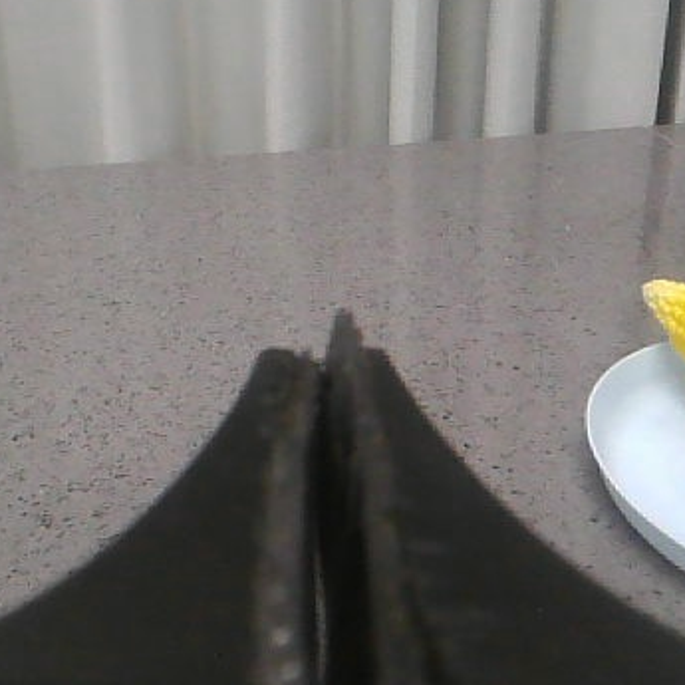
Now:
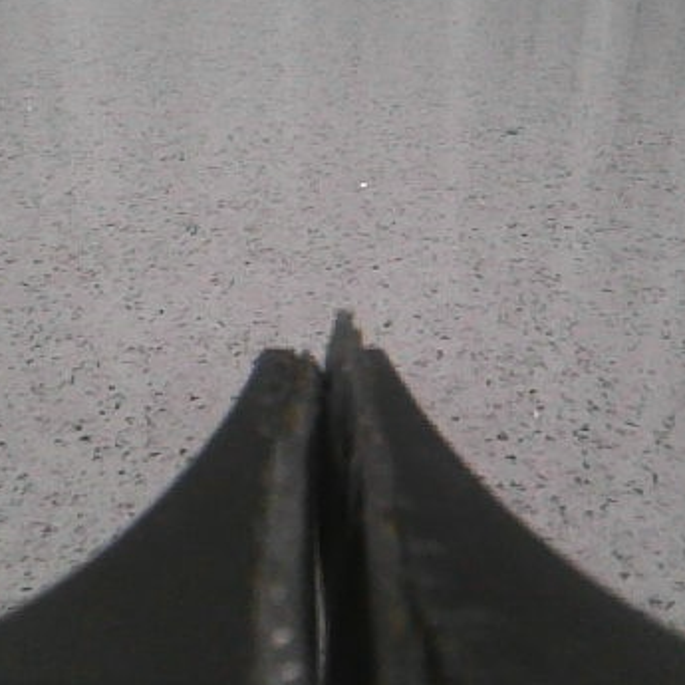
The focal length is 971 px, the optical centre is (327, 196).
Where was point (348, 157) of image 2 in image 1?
[179, 407]
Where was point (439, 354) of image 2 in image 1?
hidden
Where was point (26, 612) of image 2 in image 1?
on the gripper
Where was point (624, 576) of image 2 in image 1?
out of view
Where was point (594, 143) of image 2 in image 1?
hidden
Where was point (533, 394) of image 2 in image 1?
hidden
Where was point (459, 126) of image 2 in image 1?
hidden
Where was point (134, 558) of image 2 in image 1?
on the gripper
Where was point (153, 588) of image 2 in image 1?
on the gripper
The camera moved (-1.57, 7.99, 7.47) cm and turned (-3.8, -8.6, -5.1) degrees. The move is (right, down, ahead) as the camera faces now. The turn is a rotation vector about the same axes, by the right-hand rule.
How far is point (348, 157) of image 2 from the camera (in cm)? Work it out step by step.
Match in image 1: (179, 407)
Lens distortion: small
With the camera's turn undone = (179, 407) rotated by (3.8, 8.6, 5.1) degrees = (312, 331)
Parallax in y = 331 − 157 = 174 px
Pixels from centre = 331 − 196 = 135 px
Depth = (focal length × move down − pixels from centre × move ahead) / parallax = (971 × 7.99 − 135 × 7.47) / 174 = (7758.29 − 1008.45) / 174 = 6749.84 / 174 = 38.8 cm
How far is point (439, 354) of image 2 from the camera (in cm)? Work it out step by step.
Match in image 1: hidden, so can't triangulate
Depth by eye ≈ 26.6 cm
